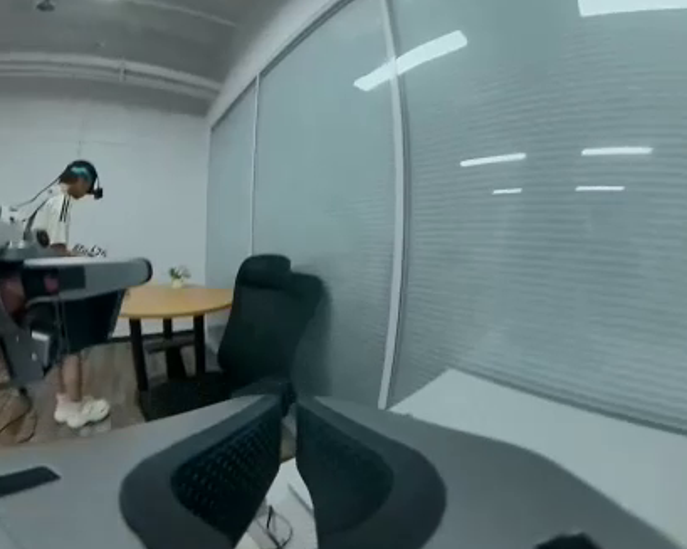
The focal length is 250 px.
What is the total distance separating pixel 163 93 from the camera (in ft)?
6.394

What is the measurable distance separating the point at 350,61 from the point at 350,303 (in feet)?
3.484

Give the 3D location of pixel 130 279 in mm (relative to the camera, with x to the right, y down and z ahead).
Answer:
(-167, 4, 155)

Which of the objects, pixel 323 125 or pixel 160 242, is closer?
pixel 323 125

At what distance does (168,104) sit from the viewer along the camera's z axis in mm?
1998

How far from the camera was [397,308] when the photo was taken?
877mm

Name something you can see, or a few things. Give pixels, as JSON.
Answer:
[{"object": "glasses", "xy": [281, 534]}]

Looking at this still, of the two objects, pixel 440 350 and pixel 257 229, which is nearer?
pixel 440 350

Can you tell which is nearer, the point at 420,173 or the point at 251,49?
the point at 420,173

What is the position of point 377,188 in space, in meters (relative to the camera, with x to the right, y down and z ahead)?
(0.129, -0.312, 0.923)

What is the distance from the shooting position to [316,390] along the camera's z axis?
3.969 feet

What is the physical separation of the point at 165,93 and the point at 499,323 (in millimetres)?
3383

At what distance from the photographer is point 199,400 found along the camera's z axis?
34.08 inches

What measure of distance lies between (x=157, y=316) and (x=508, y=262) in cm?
137.3

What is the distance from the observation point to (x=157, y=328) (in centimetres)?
224.5

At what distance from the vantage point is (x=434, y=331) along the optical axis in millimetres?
804

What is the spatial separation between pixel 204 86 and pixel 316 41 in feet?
5.249

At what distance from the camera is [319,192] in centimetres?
113.5
